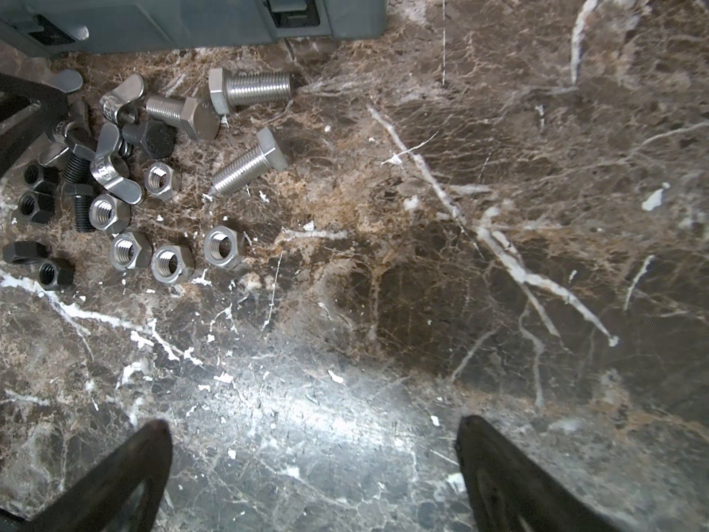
> Starting from the centre of the picture, which direction leads toward the silver nut at pixel (x=172, y=264), left or right?
left
> If the image were flipped only top to bottom, which side of the black nut at pixel (x=25, y=252) would the silver nut at pixel (x=172, y=264) be on, right or left?
right
> Suppose someone at the camera is told the black nut at pixel (x=25, y=252) is leftward of the silver screw at pixel (x=267, y=158). Were they told the truth?
yes
